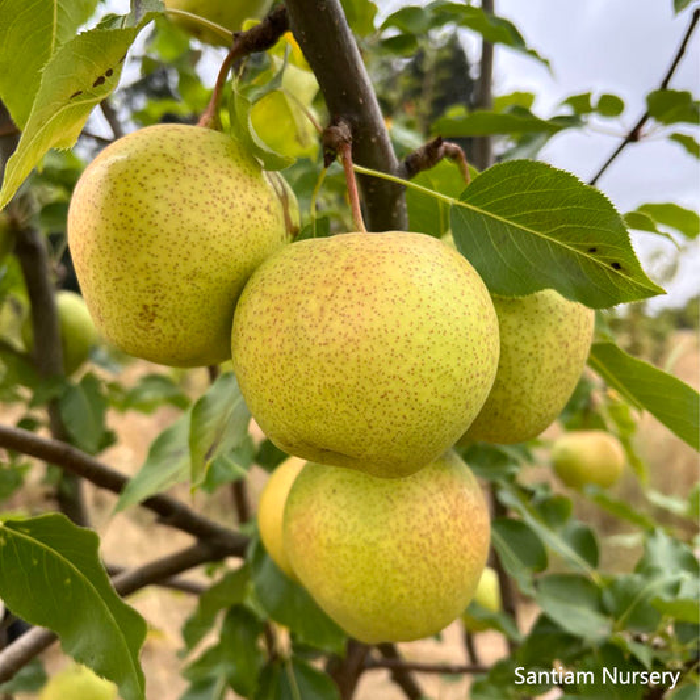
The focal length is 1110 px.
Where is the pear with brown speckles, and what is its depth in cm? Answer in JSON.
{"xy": [367, 350], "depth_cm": 31.4}
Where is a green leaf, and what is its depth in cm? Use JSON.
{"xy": [546, 237], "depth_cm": 35.6}
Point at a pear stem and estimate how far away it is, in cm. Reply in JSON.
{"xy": [242, 50], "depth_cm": 36.4}
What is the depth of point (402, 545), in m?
0.38
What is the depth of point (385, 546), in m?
0.38
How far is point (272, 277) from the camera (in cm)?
32.8
